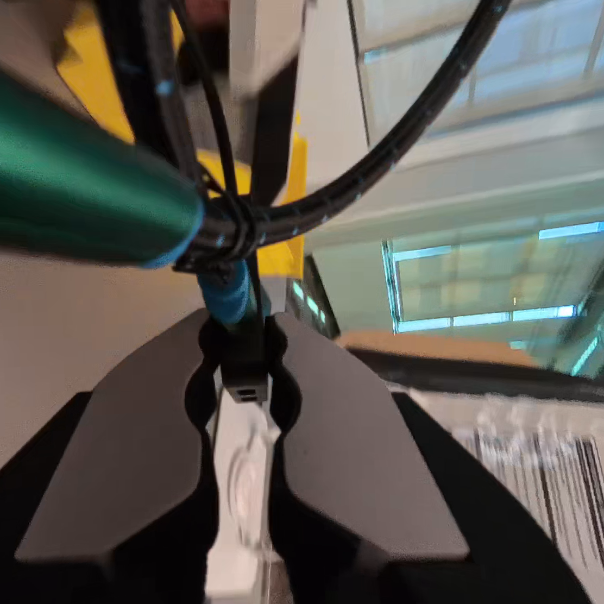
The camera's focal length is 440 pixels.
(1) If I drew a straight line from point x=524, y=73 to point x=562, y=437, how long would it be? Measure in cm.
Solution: Approx. 333.3 cm.
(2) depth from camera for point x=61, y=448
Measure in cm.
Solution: Approx. 7.4 cm.
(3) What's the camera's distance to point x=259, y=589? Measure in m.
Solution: Approx. 0.539 m.
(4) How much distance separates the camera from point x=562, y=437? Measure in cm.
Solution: Approx. 45.9 cm.
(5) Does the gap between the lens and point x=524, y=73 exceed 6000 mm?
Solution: No.
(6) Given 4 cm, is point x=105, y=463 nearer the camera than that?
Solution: No.
